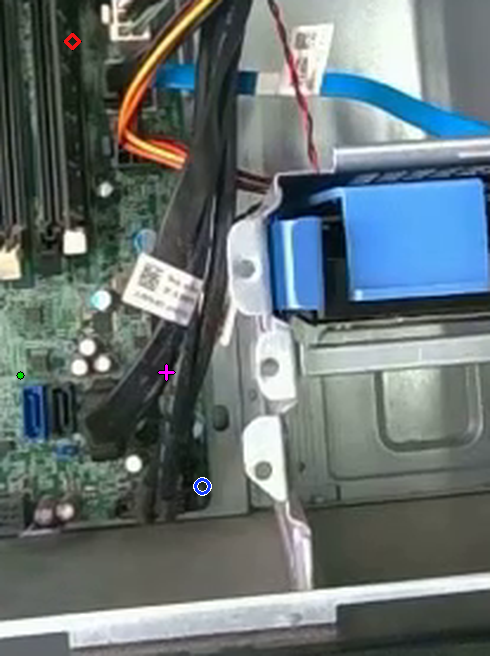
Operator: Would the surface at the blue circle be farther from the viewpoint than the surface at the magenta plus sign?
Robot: Yes
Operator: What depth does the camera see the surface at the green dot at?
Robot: 30.9 centimetres
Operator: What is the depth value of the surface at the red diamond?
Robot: 29.6 centimetres
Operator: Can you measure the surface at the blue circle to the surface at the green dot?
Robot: 6.9 centimetres
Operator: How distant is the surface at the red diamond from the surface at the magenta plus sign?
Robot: 11.7 centimetres
